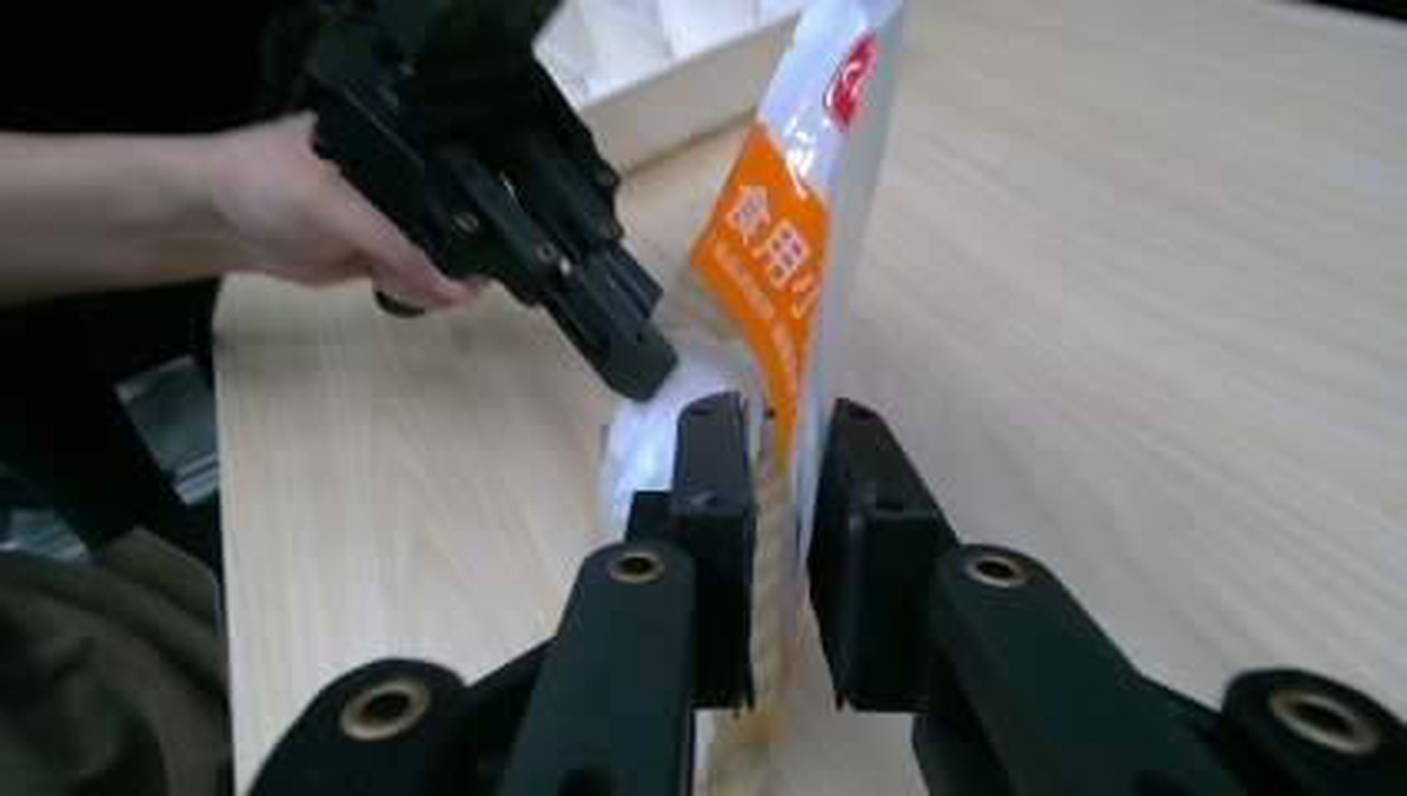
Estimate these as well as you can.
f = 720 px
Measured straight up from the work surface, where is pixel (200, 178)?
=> ~101 millimetres.
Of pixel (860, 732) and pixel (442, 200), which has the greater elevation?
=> Pixel (442, 200).
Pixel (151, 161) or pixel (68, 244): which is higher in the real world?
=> Pixel (151, 161).
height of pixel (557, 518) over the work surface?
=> ~0 millimetres.
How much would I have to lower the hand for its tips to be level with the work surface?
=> ~115 millimetres.
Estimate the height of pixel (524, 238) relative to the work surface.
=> ~95 millimetres.
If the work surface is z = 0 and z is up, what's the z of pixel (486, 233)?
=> ~99 millimetres.
